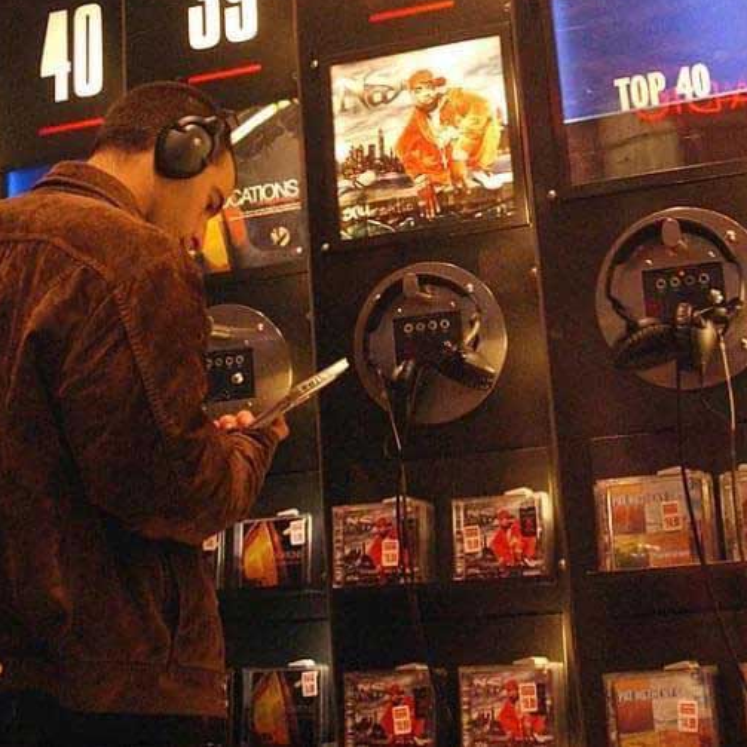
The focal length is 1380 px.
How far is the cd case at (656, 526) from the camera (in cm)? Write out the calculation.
Opposite edges: (596, 519), (715, 519)
True span ≈ 21.5 cm
Span in pixels = 715 − 596 = 119 px
Distance = focal length × true span / span in pixels = 1380 × 21.5 / 119 = 249.3 cm
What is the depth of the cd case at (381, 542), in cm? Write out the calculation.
Opposite edges: (330, 542), (432, 542)
True span ≈ 20.3 cm
Span in pixels = 432 − 330 = 102 px
Distance = focal length × true span / span in pixels = 1380 × 20.3 / 102 = 274.6 cm
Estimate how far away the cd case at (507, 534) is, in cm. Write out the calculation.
Opposite edges: (451, 534), (552, 534)
True span ≈ 19.4 cm
Span in pixels = 552 − 451 = 101 px
Distance = focal length × true span / span in pixels = 1380 × 19.4 / 101 = 265.1 cm
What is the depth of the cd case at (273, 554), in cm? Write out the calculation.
Opposite edges: (234, 549), (312, 549)
True span ≈ 16.9 cm
Span in pixels = 312 − 234 = 78 px
Distance = focal length × true span / span in pixels = 1380 × 16.9 / 78 = 299.0 cm
